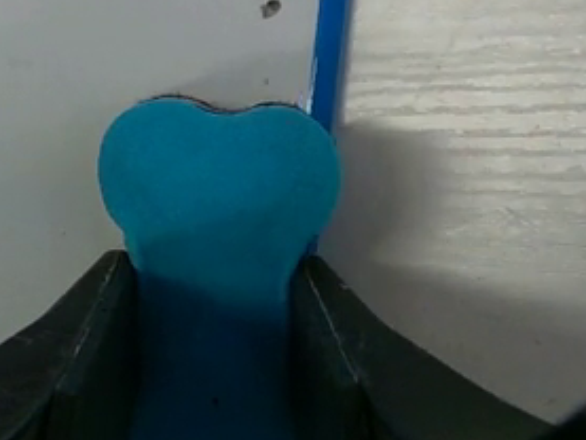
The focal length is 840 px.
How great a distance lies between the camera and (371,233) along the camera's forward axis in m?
0.164

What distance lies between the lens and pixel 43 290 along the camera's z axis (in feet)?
0.654

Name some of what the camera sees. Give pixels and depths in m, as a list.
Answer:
- blue eraser (216, 265): 0.129 m

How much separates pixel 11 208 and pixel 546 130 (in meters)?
0.127

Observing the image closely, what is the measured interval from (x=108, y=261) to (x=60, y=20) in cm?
8.4

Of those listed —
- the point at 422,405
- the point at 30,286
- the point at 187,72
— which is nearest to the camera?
the point at 422,405

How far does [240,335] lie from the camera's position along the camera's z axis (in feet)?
0.433

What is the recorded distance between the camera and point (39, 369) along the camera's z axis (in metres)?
0.091

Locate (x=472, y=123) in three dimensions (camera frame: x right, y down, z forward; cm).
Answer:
(3.3, -1.8, 15.5)

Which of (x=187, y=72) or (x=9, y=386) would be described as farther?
(x=187, y=72)

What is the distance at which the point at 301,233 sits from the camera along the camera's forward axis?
0.129 metres

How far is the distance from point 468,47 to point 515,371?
0.059 m

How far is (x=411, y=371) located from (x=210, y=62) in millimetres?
102

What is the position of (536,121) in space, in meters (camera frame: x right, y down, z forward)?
(0.043, -0.018, 0.151)

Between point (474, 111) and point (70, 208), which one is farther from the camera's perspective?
point (70, 208)

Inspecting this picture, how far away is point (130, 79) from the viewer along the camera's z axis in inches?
7.32

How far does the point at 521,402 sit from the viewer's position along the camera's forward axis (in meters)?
0.155

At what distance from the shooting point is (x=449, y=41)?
0.513 feet
